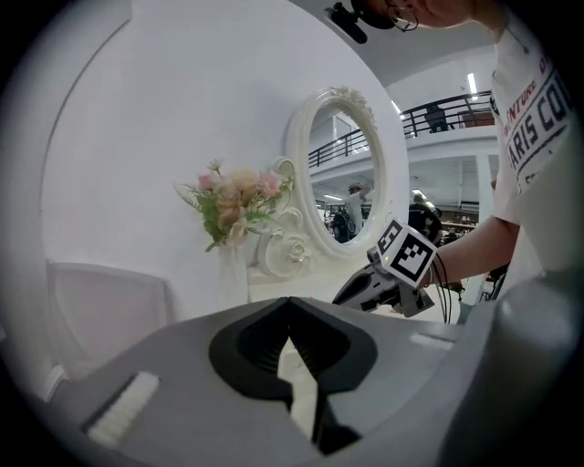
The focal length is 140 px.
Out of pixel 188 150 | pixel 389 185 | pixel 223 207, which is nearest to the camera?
pixel 223 207

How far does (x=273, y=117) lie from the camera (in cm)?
32.5

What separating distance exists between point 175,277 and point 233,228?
23.0 cm

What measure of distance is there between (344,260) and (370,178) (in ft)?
1.421

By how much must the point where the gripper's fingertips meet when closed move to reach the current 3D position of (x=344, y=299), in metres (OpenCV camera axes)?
(0.098, 0.078, 0.127)

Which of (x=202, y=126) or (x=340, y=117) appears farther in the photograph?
(x=340, y=117)

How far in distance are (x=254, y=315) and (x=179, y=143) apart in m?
0.378

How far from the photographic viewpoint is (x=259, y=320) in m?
0.070

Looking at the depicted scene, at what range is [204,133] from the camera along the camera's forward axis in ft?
0.846

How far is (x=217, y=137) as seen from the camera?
0.896 feet

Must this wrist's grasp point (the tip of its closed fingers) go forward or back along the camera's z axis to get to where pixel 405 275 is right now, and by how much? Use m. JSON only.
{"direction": "forward", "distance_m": 0.039}

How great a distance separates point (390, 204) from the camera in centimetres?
59.9

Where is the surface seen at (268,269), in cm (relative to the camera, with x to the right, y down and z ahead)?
(-5.1, 9.7, 33.6)

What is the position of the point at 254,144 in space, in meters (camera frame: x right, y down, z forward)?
(-0.089, -0.223, 0.315)

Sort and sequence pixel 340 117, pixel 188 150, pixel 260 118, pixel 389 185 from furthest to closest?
pixel 389 185
pixel 340 117
pixel 260 118
pixel 188 150

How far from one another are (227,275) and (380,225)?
24.90 inches

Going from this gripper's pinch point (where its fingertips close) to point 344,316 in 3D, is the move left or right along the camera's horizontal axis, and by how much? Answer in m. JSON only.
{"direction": "right", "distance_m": 0.025}

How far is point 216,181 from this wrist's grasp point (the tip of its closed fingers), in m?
0.189

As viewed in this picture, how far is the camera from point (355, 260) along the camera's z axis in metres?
0.505

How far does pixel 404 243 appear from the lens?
15.1 cm

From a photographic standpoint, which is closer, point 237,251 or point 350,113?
point 237,251

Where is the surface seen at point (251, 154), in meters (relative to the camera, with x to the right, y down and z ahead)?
(-0.095, -0.193, 0.316)

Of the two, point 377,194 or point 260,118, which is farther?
point 377,194

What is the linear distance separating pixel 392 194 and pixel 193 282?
914 mm

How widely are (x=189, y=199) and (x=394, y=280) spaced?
0.413 m

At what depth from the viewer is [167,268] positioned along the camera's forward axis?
0.253m

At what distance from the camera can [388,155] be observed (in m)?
0.584
